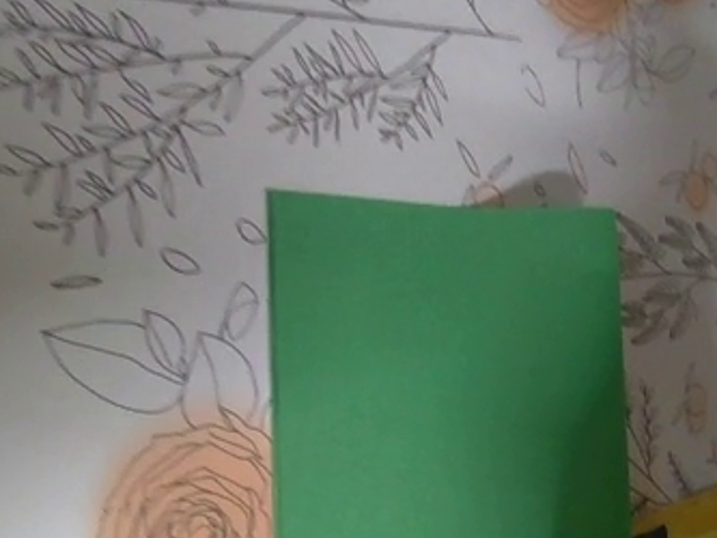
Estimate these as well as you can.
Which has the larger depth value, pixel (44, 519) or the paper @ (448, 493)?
The paper @ (448, 493).
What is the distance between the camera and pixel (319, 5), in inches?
6.6 inches.
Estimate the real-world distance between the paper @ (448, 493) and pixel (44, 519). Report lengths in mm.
86 millimetres.
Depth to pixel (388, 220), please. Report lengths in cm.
17.3 centimetres.
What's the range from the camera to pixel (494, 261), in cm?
18.9 centimetres.
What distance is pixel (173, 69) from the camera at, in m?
0.144 metres.
